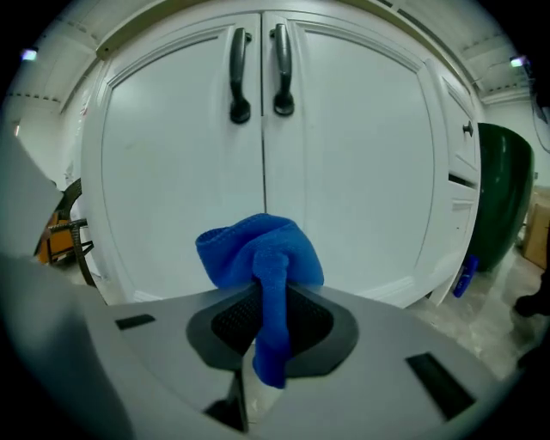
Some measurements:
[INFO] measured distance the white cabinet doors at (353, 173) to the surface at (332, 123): 5.2 cm
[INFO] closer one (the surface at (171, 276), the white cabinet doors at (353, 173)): The white cabinet doors at (353, 173)
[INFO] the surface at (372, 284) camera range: 15.8 cm
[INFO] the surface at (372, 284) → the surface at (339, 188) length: 16.1 cm
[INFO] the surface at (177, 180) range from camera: 11.0 cm
